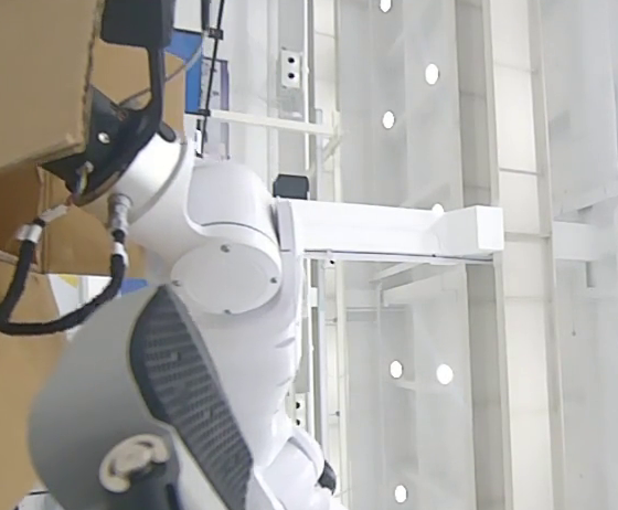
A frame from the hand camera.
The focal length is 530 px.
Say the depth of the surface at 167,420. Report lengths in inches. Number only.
3.5
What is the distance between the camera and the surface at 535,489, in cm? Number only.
433.7
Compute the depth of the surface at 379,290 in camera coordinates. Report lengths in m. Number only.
6.533
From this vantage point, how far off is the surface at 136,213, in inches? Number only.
14.2
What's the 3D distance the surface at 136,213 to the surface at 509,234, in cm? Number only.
461.1
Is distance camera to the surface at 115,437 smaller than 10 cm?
Yes
